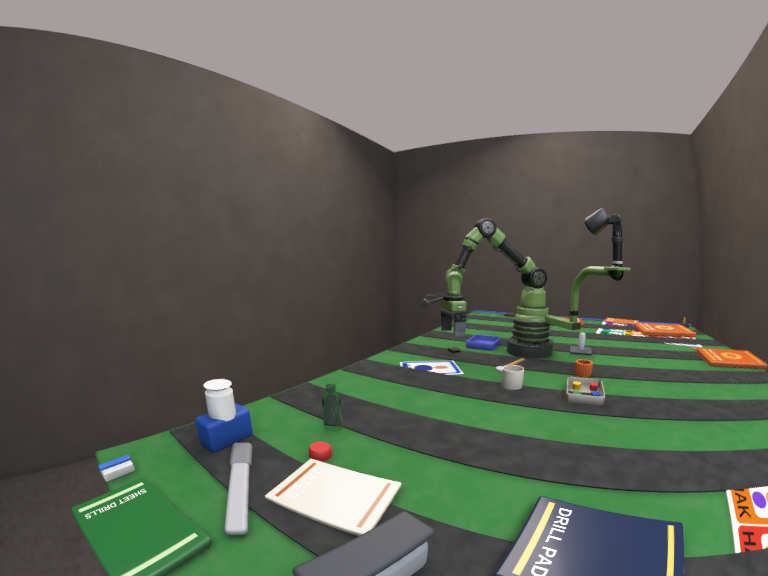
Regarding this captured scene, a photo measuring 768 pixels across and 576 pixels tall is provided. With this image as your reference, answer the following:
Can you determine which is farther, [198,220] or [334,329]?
[334,329]

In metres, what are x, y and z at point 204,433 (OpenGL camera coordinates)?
(-0.307, -0.249, -0.452)

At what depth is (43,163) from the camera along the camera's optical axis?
2.887 ft

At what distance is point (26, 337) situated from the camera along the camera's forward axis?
34.30 inches

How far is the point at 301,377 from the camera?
2625mm

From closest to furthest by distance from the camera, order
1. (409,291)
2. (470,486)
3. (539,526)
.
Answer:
1. (539,526)
2. (470,486)
3. (409,291)

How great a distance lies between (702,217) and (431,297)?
309.1 centimetres

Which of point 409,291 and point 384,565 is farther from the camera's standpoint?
point 409,291

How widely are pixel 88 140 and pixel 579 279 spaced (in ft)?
7.722

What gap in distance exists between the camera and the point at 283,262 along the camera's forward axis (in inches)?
95.36

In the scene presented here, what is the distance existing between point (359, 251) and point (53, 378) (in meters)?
2.830

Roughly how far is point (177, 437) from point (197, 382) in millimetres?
1606

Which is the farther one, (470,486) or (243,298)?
(243,298)

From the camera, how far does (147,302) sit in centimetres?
151.9

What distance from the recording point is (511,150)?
9.714ft

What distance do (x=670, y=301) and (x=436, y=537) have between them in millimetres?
3263

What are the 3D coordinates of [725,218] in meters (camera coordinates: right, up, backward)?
(2.721, 0.554, -1.465)

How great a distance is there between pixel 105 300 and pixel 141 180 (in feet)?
2.337

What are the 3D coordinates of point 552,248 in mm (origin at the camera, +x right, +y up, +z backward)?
(1651, 387, -2836)

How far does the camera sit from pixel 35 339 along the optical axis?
0.918 metres

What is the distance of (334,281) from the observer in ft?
9.669

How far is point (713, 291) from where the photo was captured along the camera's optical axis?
173.3 cm

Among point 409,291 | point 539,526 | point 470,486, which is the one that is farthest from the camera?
point 409,291
